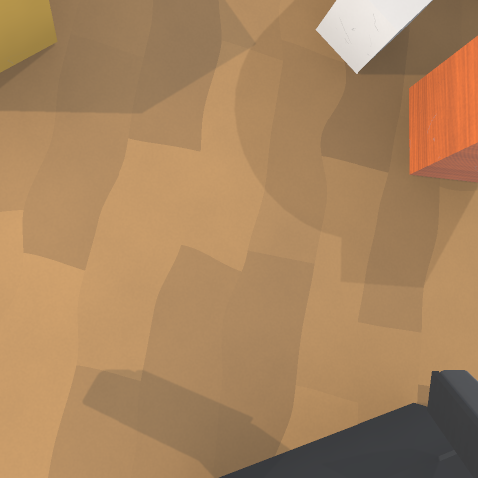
To center the block at 366,27 on the tool axis, the gripper moves 0.050 metres right and 0.092 metres up.
To line the gripper up with pixel 237,82, it should move 0.009 metres right and 0.075 metres up.
The TCP must translate sideways to align with pixel 91,250, by 0.038 metres left.
Ignoring sideways offset, the block at 366,27 is ahead of the fingertips along the approach axis by 0.065 metres.
